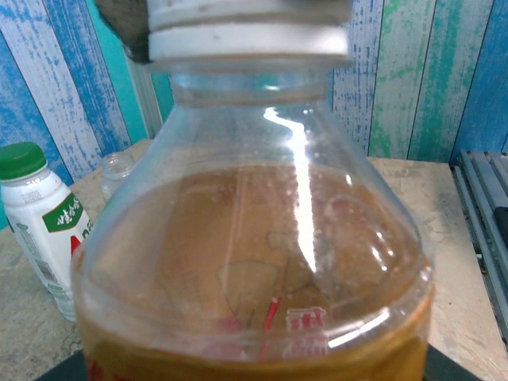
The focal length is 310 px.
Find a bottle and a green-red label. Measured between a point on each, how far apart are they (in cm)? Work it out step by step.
Bottle: pixel (50, 224), depth ≈ 27.9 cm
Green-red label: pixel (64, 217), depth ≈ 28.7 cm
Gap across the image ≈ 1.0 cm
Depth gap = 28.7 - 27.9 = 0.8 cm
Distance = sqrt(gap across the image^2 + depth gap^2) = sqrt(1.0^2 + 0.8^2) = 1.3 cm
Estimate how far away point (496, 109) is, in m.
0.561
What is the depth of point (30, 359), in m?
0.315
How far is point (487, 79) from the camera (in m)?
0.540
